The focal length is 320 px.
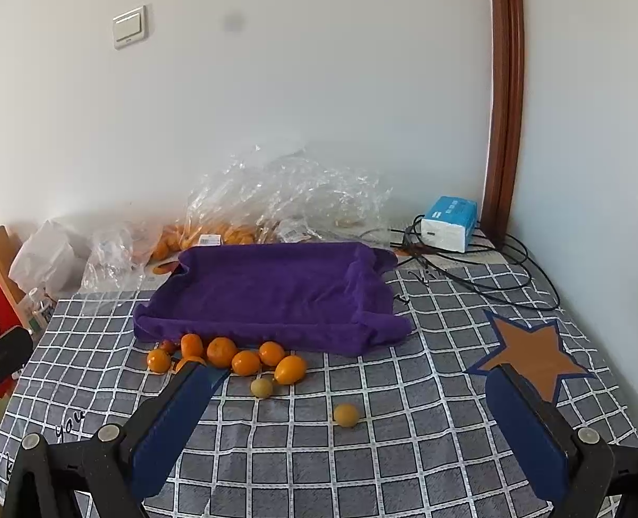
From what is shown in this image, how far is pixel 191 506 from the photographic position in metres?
0.233

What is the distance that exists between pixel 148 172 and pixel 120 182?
0.090 meters

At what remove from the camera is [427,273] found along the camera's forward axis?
52.4cm

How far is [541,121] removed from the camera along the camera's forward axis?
1.582 feet

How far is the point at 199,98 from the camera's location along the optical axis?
58.9cm

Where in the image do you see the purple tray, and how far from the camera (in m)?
(269,287), 0.522 m

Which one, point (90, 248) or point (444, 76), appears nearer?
point (444, 76)

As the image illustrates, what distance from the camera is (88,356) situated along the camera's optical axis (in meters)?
0.409

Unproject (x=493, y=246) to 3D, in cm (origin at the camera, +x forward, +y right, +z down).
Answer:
(60.0, 35.9, -2.9)

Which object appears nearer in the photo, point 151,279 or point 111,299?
point 111,299

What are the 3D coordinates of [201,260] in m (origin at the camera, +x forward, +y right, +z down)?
(0.585, -0.223, 0.001)

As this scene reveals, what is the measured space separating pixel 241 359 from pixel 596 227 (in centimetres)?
56.3

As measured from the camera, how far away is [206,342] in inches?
16.41

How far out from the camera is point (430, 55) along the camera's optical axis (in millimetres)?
546

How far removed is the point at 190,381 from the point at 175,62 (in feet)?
2.255

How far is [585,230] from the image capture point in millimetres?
403

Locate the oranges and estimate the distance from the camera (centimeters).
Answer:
[222, 351], 38.4 centimeters

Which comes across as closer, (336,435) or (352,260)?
(336,435)

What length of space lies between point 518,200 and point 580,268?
0.244 meters
